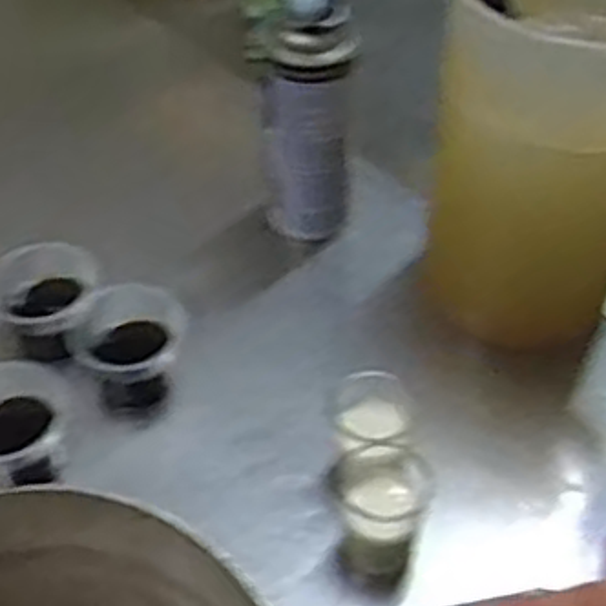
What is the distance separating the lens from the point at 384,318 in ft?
2.348

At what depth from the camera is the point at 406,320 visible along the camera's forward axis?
2.355 ft

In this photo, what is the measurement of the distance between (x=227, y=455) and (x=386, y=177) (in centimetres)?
30.5

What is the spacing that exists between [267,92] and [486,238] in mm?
180

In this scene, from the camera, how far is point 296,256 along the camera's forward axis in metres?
0.811

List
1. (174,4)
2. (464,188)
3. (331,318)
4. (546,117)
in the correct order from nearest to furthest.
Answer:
1. (546,117)
2. (464,188)
3. (331,318)
4. (174,4)

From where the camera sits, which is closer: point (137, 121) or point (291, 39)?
point (291, 39)

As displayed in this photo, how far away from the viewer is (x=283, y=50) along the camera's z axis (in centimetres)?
68.7

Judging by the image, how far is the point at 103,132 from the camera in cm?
114.1

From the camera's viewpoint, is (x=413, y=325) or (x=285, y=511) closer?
(x=285, y=511)

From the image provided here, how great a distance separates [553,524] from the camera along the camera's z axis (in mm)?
725

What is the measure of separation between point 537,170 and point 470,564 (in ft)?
0.950

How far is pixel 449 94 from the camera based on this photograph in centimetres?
62.8

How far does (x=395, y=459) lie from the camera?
1.952 ft

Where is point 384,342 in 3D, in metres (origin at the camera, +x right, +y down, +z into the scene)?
(0.055, 0.026, 0.709)

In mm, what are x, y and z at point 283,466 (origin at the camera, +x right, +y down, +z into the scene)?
(-12, 102, 658)

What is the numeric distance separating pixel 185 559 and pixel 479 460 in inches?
10.89

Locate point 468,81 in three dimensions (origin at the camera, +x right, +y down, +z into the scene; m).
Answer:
(0.096, -0.128, 0.602)

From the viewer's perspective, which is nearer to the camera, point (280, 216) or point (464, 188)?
point (464, 188)

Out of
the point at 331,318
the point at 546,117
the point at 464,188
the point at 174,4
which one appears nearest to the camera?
the point at 546,117

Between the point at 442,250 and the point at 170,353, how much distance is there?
0.197 metres

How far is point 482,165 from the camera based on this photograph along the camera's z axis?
2.142ft

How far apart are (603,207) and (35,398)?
1.234 ft
